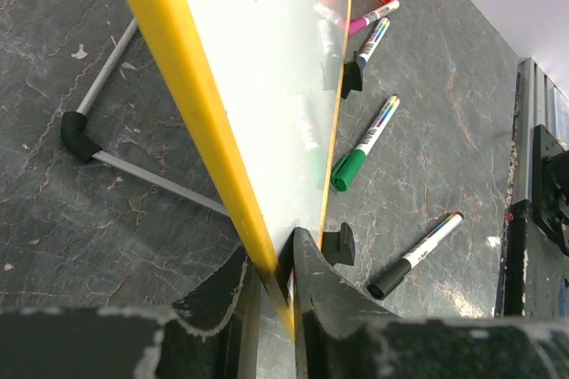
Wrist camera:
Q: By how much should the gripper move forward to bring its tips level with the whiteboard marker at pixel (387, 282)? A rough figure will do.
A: Moving straight along its axis, the tool tip reaches the level of the whiteboard marker at pixel (387, 282) after 36 mm.
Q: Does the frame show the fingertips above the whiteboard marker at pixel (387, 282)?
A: Yes.
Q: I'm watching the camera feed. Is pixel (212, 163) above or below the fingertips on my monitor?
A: Pixel (212, 163) appears above the fingertips in the shot.
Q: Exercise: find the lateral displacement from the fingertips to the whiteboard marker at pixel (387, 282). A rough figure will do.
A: For the fingers to line up with the whiteboard marker at pixel (387, 282), the hand should shift 71 mm right.
